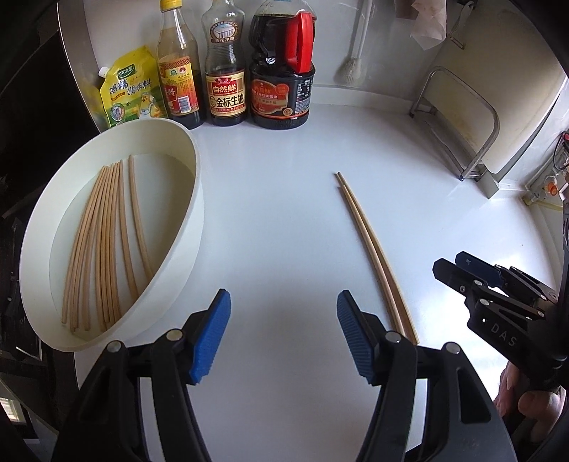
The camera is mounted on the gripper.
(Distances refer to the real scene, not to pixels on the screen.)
Please determine how far apart point (x=312, y=87) and point (x=119, y=177) are. Round it. Answer in a sentence.
=> In the real scene, point (x=312, y=87) and point (x=119, y=177) are separated by 15 inches, point to point.
Which one is closer up, point (x=270, y=389) or point (x=344, y=146)? Answer in a sentence.
=> Measured from the camera, the closer of point (x=270, y=389) and point (x=344, y=146) is point (x=270, y=389).
From the camera, how far is point (x=312, y=87)? Round it. Answer in a sentence.
=> Point (x=312, y=87) appears at a camera distance of 14 inches.
Which is the more faraway one, point (x=461, y=244) or point (x=196, y=394)? Answer in a sentence.
=> Of point (x=461, y=244) and point (x=196, y=394), the one farther from the camera is point (x=461, y=244).
In three-dimensional space, how far apart are point (x=196, y=394) and point (x=461, y=244)? Round it. Answer in a sentence.
=> In the real scene, point (x=196, y=394) and point (x=461, y=244) are separated by 15 inches, point to point.
16 inches — is point (x=235, y=332) closer than that to the camera? Return a boolean.
=> True
